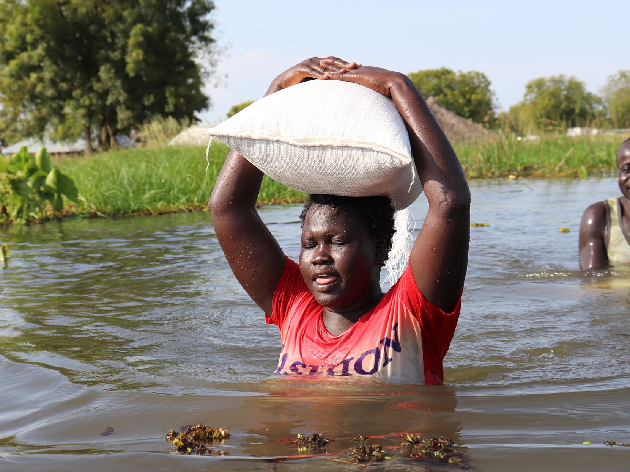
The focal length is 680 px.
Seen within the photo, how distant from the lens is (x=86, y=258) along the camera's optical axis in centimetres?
657

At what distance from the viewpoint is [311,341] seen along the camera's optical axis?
2406mm

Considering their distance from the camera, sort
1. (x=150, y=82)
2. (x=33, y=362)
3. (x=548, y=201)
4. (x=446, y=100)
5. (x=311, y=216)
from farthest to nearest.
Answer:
1. (x=446, y=100)
2. (x=150, y=82)
3. (x=548, y=201)
4. (x=33, y=362)
5. (x=311, y=216)

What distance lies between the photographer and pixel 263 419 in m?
2.07

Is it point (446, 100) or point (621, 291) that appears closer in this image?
point (621, 291)

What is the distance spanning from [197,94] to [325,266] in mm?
31965

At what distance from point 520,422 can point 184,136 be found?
14209 mm

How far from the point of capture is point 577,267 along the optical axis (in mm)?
5695

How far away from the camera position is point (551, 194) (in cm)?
1128

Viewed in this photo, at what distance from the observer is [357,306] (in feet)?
7.74

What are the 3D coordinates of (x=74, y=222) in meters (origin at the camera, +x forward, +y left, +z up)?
(10.21, 3.65, 0.21)

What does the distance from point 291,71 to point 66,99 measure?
108 ft

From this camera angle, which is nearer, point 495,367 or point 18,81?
point 495,367

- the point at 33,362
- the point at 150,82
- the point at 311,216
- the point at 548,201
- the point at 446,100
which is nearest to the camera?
the point at 311,216

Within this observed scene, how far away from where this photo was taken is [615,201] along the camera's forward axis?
5306mm

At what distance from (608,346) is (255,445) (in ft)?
7.81

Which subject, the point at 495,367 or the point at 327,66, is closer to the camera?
the point at 327,66

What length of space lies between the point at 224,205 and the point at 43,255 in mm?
4962

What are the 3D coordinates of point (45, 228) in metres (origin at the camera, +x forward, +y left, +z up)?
(9.45, 3.79, 0.11)

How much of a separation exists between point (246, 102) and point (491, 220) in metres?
48.9

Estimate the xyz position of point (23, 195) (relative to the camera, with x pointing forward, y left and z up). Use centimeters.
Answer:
(944, 409, 58)

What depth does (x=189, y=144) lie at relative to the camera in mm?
14504

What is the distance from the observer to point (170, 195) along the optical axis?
11.5 meters
